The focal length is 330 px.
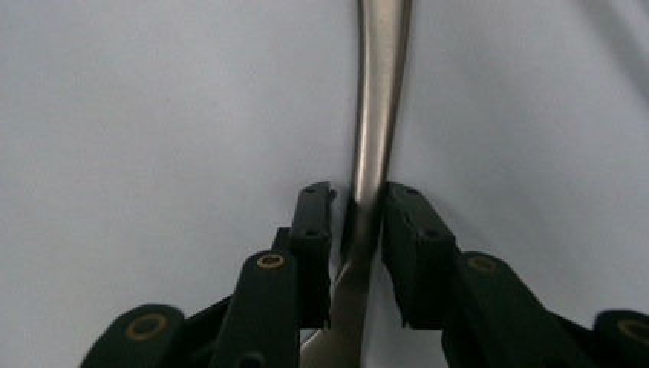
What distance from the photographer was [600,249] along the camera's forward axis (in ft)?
0.345

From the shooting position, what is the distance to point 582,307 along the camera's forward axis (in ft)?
0.350

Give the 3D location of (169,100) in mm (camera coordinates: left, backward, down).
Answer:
(50, -107, -27)

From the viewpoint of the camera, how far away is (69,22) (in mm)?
105

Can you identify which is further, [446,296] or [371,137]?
[371,137]

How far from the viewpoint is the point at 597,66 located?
0.101 meters

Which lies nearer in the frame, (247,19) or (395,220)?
(395,220)

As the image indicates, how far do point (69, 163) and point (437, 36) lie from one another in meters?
0.125

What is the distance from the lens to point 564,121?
10.3 cm

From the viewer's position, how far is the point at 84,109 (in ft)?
0.353

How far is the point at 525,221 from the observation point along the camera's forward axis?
105 millimetres

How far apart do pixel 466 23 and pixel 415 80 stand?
2.3 cm

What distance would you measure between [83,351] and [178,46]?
10.9cm

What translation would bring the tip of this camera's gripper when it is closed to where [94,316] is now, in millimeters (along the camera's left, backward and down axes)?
(87, 0, 39)

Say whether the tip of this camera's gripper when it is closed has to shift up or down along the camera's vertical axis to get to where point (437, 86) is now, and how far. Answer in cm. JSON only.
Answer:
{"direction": "up", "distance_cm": 3.7}

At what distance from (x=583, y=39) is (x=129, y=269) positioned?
0.533ft

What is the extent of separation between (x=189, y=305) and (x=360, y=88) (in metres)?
0.091

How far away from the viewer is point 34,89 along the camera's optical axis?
10.7 centimetres

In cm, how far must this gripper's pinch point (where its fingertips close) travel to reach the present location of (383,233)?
2.6

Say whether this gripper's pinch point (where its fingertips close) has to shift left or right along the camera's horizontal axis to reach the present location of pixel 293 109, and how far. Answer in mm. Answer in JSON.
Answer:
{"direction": "left", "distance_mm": 19}

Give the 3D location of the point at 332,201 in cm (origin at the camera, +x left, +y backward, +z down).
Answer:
(-0.2, -9.1, 0.5)

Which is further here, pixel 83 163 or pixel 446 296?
pixel 83 163

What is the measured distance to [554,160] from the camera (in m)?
0.104

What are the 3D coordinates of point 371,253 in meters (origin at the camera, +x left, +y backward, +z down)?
(-0.012, -0.089, 0.019)

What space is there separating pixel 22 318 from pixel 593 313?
0.626 feet
